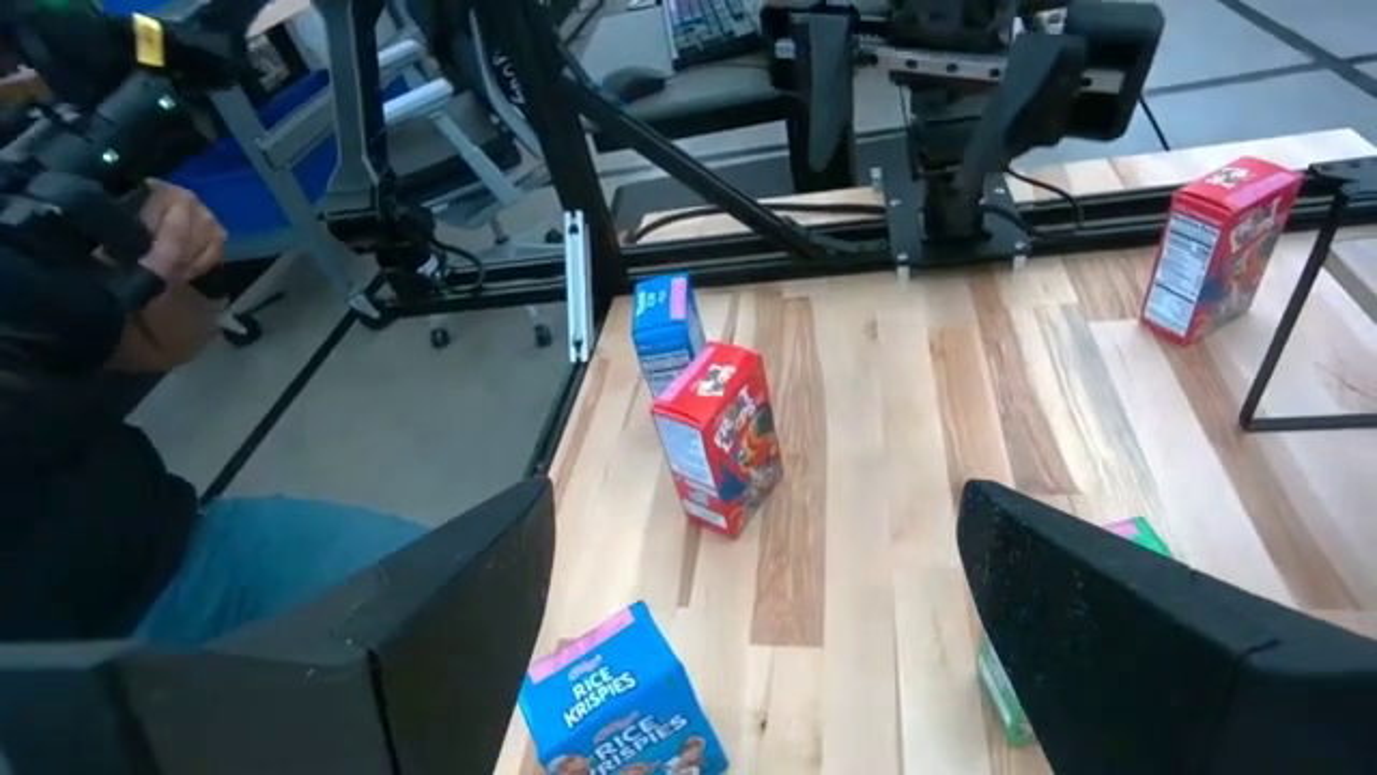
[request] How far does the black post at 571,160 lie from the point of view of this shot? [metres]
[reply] 0.669 m
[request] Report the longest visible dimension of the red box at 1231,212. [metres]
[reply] 0.141 m
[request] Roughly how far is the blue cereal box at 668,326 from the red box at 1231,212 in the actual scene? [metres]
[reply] 0.396 m
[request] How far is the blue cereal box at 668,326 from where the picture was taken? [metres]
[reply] 0.509 m
